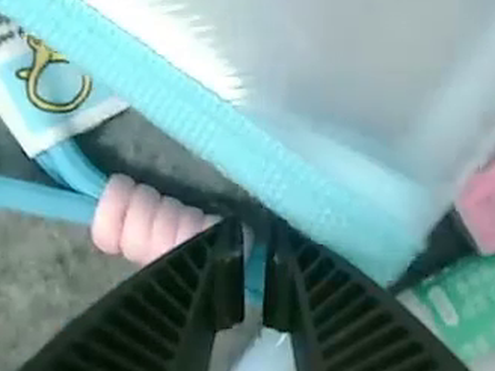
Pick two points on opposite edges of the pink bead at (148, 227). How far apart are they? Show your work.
Physical size ≈ 1.6 cm
Endpoints: (134, 261), (163, 196)
Size in pixels = sqrt((163 - 134)^2 + (261 - 196)^2) = 71 px
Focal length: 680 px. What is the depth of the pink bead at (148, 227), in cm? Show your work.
Depth = focal length * physical size / size in pixels = 680 * 1.6 / 71 = 15.3 cm
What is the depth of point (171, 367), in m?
0.095
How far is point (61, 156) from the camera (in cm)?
15.7
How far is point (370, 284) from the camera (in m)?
0.111
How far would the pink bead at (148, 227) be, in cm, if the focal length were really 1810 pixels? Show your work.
Depth = focal length * physical size / size in pixels = 1810 * 1.6 / 71 = 40.8 cm
